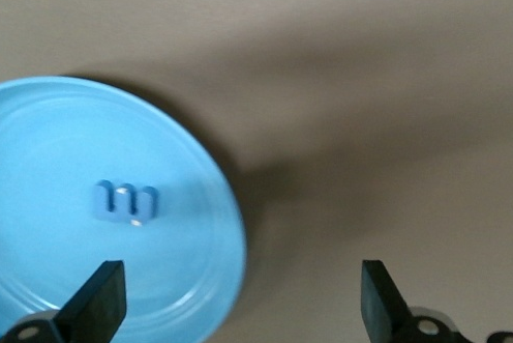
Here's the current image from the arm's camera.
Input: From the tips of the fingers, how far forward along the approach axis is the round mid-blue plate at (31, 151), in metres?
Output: Approx. 0.081m
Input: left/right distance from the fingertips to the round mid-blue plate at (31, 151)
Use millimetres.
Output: 135mm to the left
